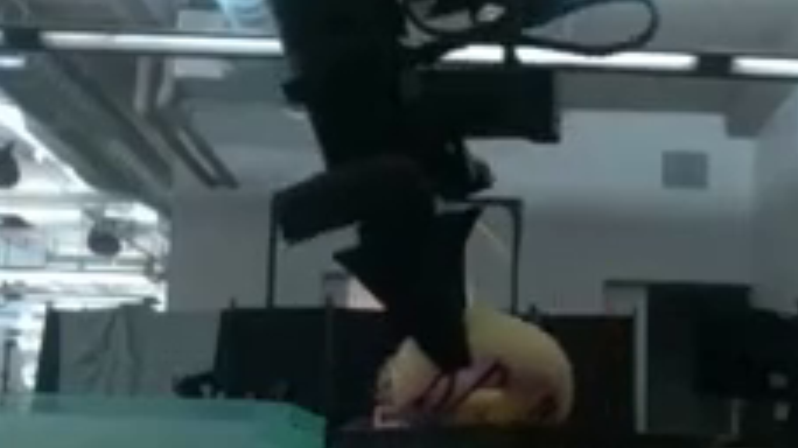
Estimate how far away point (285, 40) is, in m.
0.501
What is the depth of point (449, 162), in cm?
57.1
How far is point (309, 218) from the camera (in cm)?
43.5
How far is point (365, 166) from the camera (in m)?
0.427
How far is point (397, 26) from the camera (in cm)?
49.8
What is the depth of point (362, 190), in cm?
42.9
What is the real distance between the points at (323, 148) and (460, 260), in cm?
8.1
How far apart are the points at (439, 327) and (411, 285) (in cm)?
2.3
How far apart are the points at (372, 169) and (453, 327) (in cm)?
10.9
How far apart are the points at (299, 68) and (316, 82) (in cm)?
1.2
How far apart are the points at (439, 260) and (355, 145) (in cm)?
6.1
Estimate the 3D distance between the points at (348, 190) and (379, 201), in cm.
1.3
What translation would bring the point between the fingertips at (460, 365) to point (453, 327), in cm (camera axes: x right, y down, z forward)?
-0.3, -1.7, -1.4
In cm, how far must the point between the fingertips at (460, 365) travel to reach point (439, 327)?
2.4
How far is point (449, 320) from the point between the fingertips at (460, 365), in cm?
2.6
